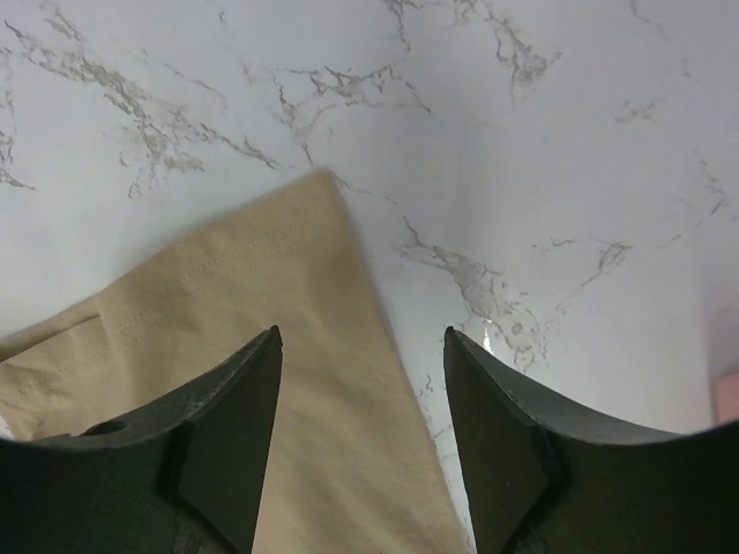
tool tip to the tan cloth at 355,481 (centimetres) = 8
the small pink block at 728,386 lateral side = right
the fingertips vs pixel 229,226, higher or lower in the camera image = lower
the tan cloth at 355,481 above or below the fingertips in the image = below
